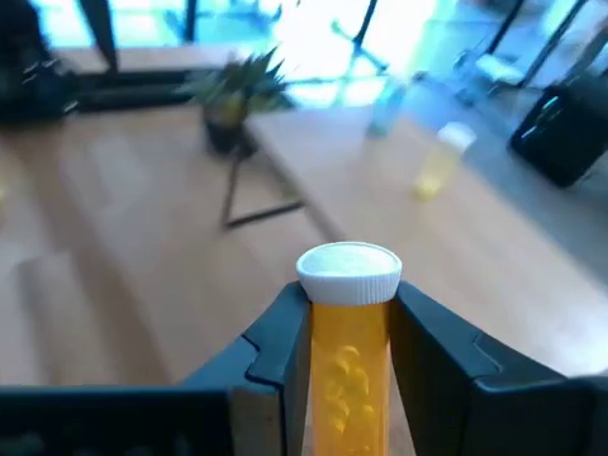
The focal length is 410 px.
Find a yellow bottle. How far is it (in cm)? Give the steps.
Pixel: (455, 134)
Edge pixels: (429, 153), (455, 169)
Size in pixels = √((455 - 429)² + (169 - 153)²) = 31 px
Real size ≈ 2.6 cm
Depth = focal length · real size / size in pixels = 410 · 2.6 / 31 = 34.4 cm
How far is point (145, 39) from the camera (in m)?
2.47
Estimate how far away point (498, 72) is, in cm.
339.0
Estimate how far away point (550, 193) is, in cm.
252.9
